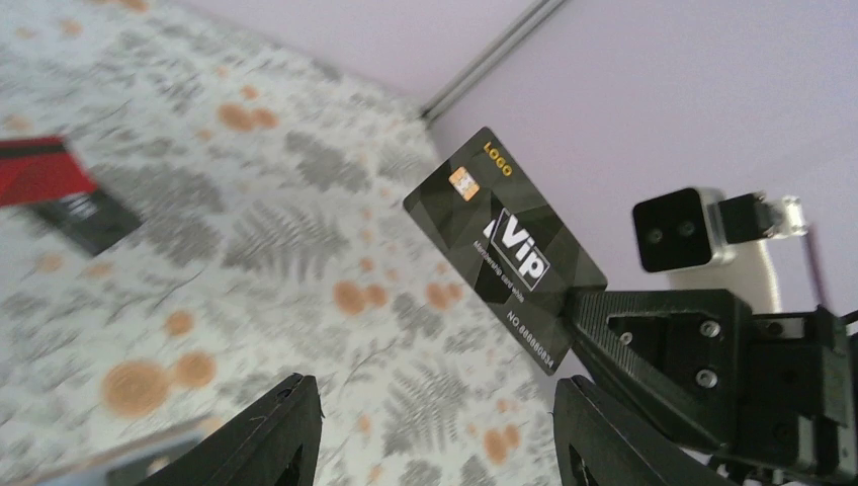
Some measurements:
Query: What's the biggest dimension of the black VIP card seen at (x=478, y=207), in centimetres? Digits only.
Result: 7.3
